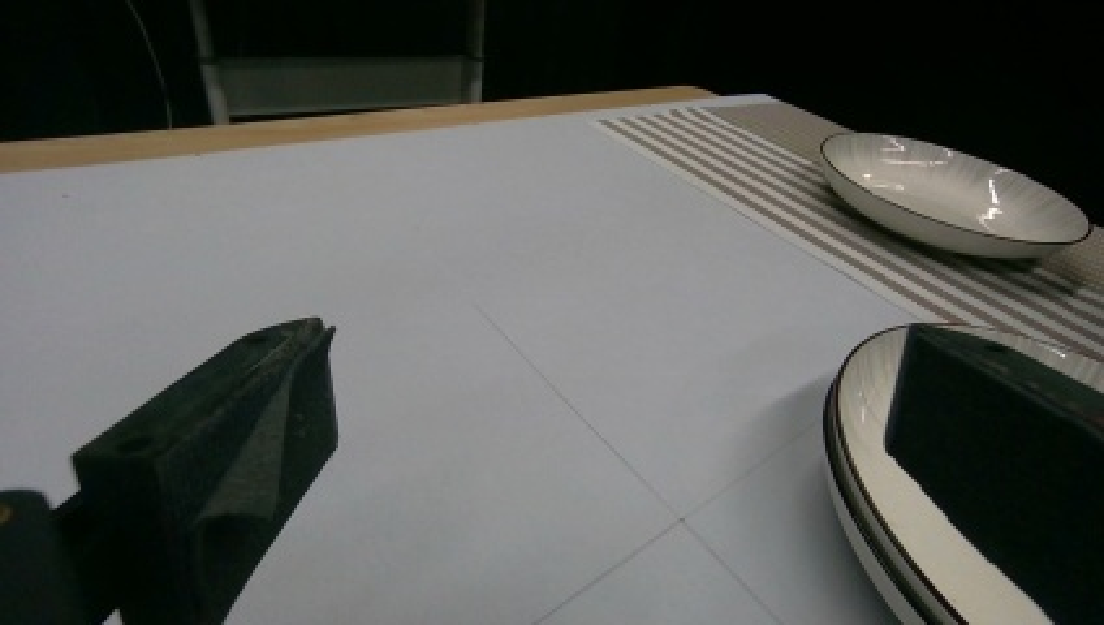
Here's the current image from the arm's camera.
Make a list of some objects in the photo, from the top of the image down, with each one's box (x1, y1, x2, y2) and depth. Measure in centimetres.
1. striped placemat: [596, 102, 1104, 359]; 48.4 cm
2. white bowl: [820, 133, 1091, 258]; 45.9 cm
3. white bowl: [823, 323, 1104, 625]; 18.2 cm

